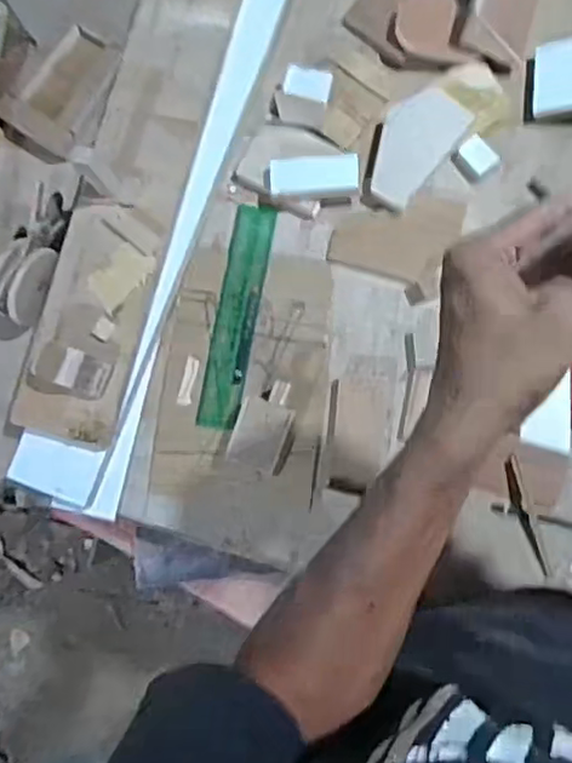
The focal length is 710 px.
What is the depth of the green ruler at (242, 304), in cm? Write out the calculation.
Endpoints: (258, 205), (213, 429)
Real size ≈ 25.0 cm
Size in pixels = √((258 − 213)² + (429 − 205)²) = 228 px
Depth = focal length × real size / size in pixels = 710 × 25.0 / 228 = 77.9 cm
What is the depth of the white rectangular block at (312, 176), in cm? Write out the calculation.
Endpoints: (266, 179), (359, 174)
Real size ≈ 10.0 cm
Size in pixels = √((359 − 266)² + (179 − 174)²) = 93 px
Depth = focal length × real size / size in pixels = 710 × 10.0 / 93 = 76.3 cm
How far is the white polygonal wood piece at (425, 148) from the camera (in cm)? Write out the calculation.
Endpoints: (450, 95), (366, 194)
Real size ≈ 14.0 cm
Size in pixels = √((450 − 366)² + (194 − 95)²) = 130 px
Depth = focal length × real size / size in pixels = 710 × 14.0 / 130 = 76.5 cm
